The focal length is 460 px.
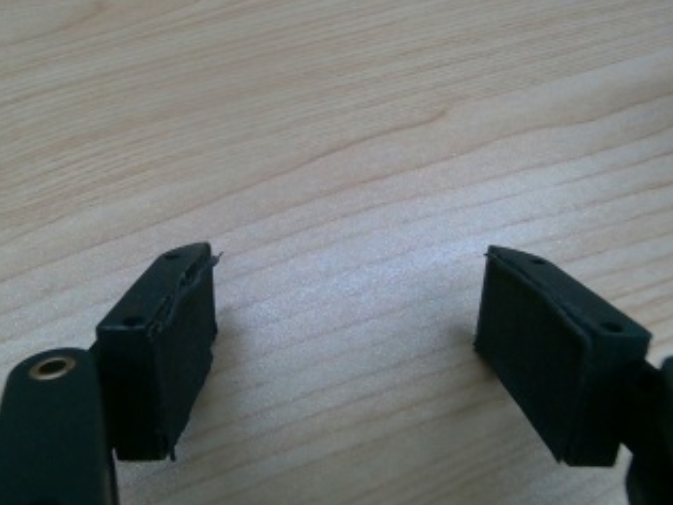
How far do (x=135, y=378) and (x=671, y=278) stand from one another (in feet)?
0.42

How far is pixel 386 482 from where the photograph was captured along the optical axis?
0.09 metres

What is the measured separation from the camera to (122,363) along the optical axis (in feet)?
0.20

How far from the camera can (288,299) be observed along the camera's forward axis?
0.11 meters

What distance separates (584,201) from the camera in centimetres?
13.2

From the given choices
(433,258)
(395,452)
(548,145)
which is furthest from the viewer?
(548,145)

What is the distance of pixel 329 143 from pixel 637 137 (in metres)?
0.09

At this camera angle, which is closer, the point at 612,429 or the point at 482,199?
the point at 612,429

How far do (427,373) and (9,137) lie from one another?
13.6cm

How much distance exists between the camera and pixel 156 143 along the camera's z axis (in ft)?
0.43

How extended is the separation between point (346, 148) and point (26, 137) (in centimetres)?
9.6

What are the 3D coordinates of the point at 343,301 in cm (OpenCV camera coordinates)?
(0.2, 1.2, 11.2)

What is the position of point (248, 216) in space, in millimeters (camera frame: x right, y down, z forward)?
(-24, -10, 122)

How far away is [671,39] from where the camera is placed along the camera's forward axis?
0.560 feet

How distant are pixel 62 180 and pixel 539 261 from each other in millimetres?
122

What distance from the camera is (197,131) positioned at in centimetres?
13.6

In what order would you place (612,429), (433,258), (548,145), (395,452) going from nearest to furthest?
(612,429)
(395,452)
(433,258)
(548,145)

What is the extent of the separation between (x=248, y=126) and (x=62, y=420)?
0.345 feet

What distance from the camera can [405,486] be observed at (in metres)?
0.09

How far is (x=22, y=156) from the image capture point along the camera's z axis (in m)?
0.13

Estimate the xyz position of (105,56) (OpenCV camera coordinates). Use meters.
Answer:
(-0.079, -0.067, 0.151)

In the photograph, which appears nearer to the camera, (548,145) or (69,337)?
(69,337)

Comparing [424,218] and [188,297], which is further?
[424,218]
